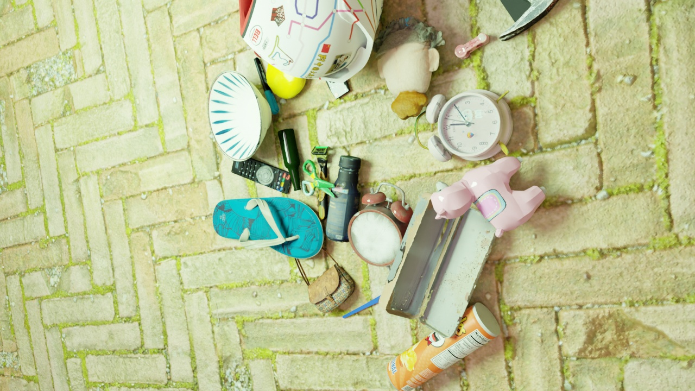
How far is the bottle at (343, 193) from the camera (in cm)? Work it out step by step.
Edge pixels: (353, 156), (336, 241)
Real span parallel to the image plane ≈ 16.2 cm
Span in the image = √((353 - 336)² + (241 - 156)²) = 87 px
Focal length ≈ 500 px
Distance = focal length · real span / span in the image = 500 · 16.2 / 87 = 93.1 cm
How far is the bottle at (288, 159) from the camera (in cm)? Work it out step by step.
Edge pixels: (285, 128), (298, 190)
Real span parallel to the image plane ≈ 12.5 cm
Span in the image = √((298 - 285)² + (190 - 128)²) = 63 px
Distance = focal length · real span / span in the image = 500 · 12.5 / 63 = 99.2 cm
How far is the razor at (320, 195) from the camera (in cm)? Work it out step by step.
Edge pixels: (322, 145), (320, 219)
Real span parallel to the image plane ≈ 14.3 cm
Span in the image = √((322 - 320)² + (219 - 145)²) = 74 px
Distance = focal length · real span / span in the image = 500 · 14.3 / 74 = 96.6 cm
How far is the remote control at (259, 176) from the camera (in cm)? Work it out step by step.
Edge pixels: (233, 162), (290, 184)
Real span parallel to the image plane ≈ 12.8 cm
Span in the image = √((290 - 233)² + (184 - 162)²) = 61 px
Distance = focal length · real span / span in the image = 500 · 12.8 / 61 = 104.9 cm
